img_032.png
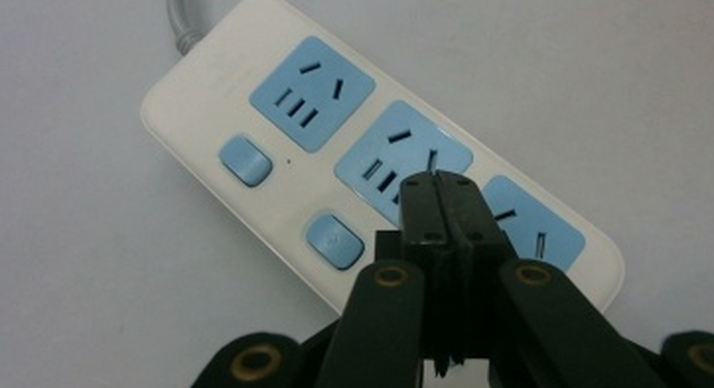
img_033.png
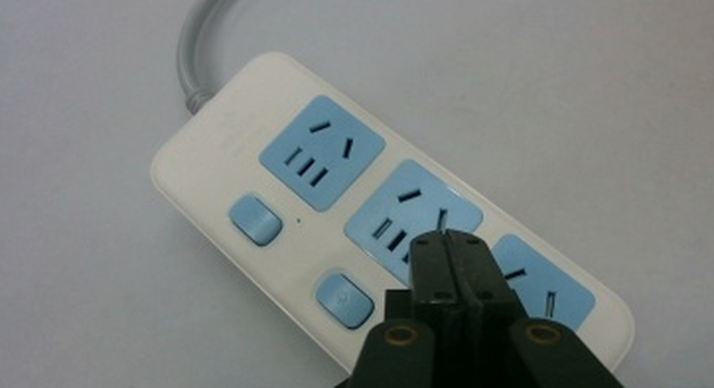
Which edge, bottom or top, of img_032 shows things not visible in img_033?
Bottom.
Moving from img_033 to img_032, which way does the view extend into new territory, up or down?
Down.
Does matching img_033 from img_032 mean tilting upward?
Yes.
